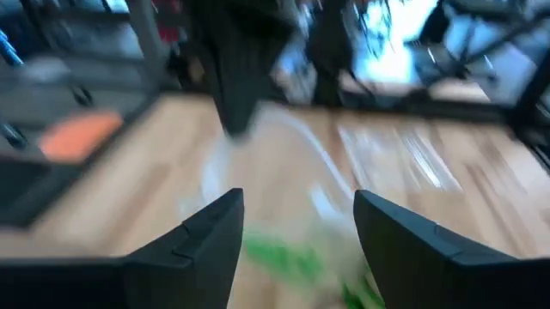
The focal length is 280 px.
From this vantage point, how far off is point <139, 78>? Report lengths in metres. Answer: Somewhere near 1.746 m.
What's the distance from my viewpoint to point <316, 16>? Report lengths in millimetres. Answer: Its depth is about 484 mm.
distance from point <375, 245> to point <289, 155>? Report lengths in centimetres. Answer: ~39.5 cm
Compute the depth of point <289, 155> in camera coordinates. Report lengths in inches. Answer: 19.0 in.
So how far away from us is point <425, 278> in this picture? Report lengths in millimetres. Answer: Roughly 65 mm.
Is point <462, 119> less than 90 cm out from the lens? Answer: Yes.
